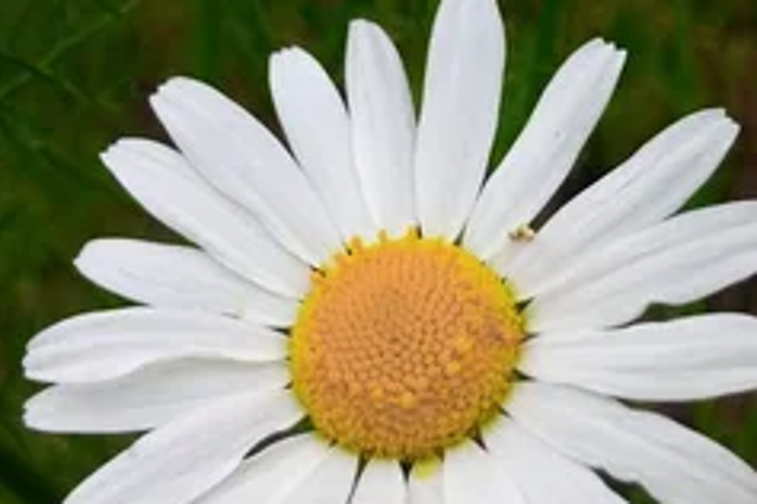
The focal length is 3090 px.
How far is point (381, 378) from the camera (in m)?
0.189
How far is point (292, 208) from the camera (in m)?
0.200
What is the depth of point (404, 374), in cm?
18.8
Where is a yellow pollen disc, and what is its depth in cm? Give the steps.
Position in the image: (404, 349)
Opposite edges: (305, 406), (509, 288)
Span in the image = √((509 - 305)² + (406 - 288)²) = 236 px
True span ≈ 1.5 cm
Depth = focal length · true span / span in the image = 3090 · 1.5 / 236 = 19.6 cm
